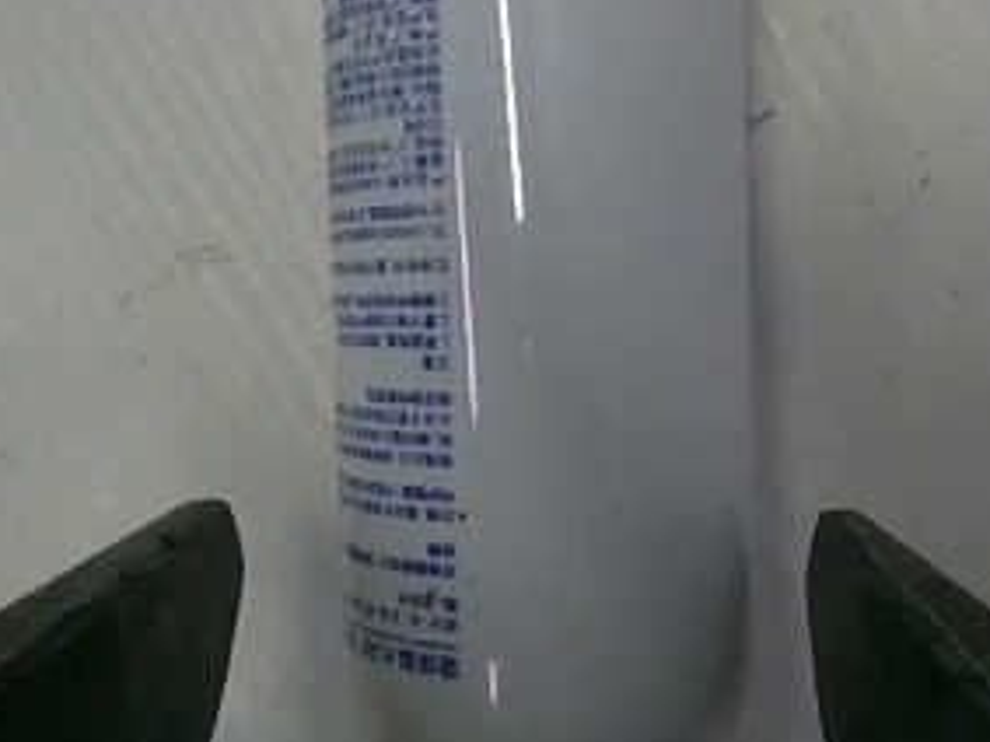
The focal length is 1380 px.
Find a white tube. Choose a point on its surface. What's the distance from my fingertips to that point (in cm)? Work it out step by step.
Where the fingertips would meet: at (515, 541), depth ≈ 14.9 cm
White tube: at (536, 166), depth ≈ 12.5 cm
Ahead = object depth - fingertip depth = 12.5 - 14.9 = -2.4 cm
Right of the fingertips ≈ 0.3 cm
Down from the fingertips ≈ -3.7 cm
Total distance = sqrt(ahead^2 + right^2 + down^2) = sqrt((-2.4)^2 + 0.3^2 + (-3.7)^2) = 4.4 cm
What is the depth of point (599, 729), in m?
0.128
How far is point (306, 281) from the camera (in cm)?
16.8
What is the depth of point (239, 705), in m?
0.172
